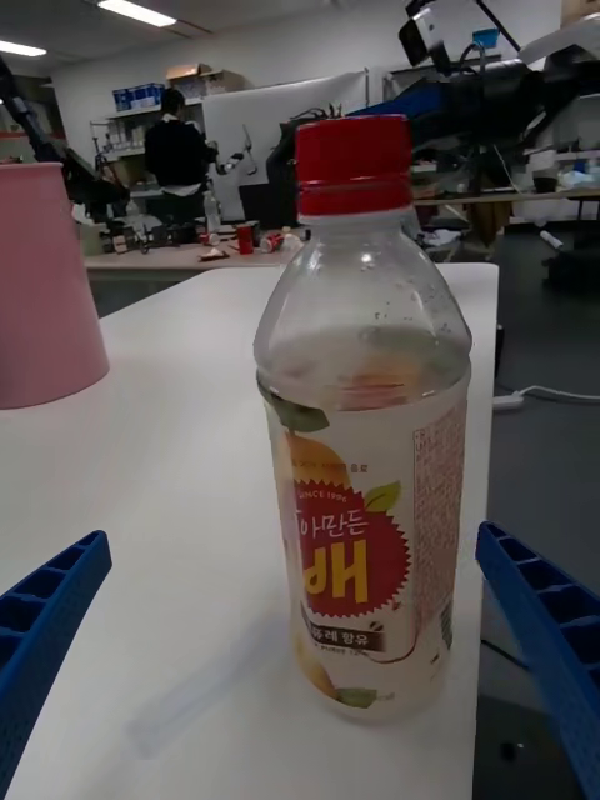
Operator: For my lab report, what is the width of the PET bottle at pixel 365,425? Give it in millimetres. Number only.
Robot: 62
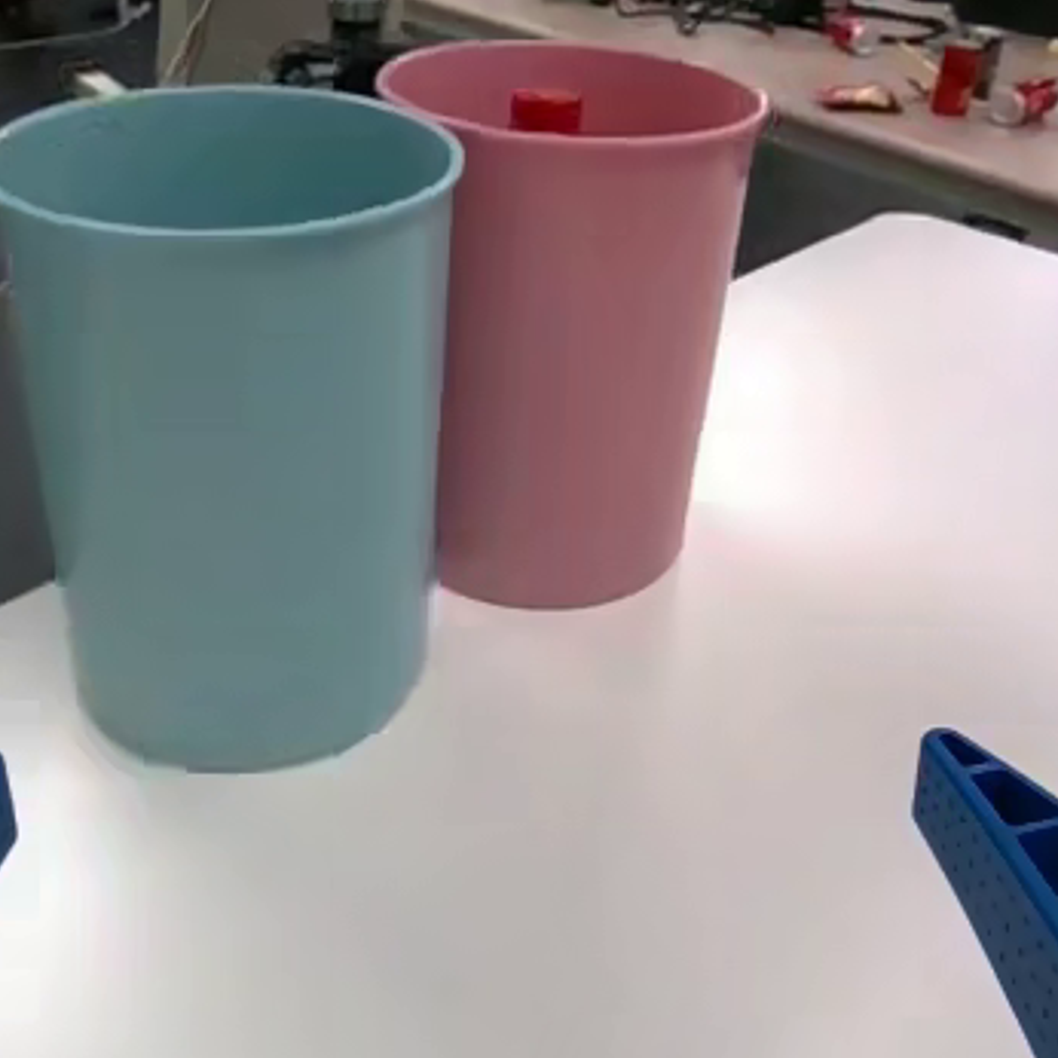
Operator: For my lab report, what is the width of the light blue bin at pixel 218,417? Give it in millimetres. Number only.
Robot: 143
